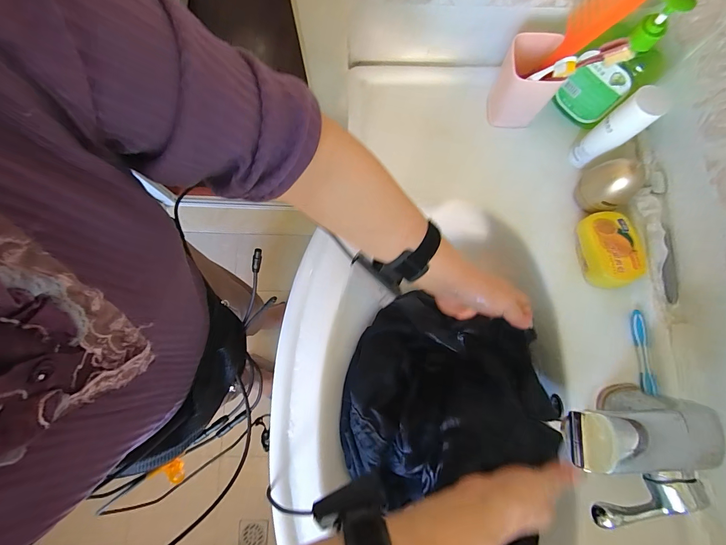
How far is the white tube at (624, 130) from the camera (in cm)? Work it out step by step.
Edge pixels: (571, 163), (665, 91)
Physical size ≈ 15.4 cm
Apparent size = √((665 − 571)² + (163 − 91)²) = 118 px
Focal length ≈ 340 px
Depth = focal length × physical size / apparent size = 340 × 15.4 / 118 = 44.4 cm
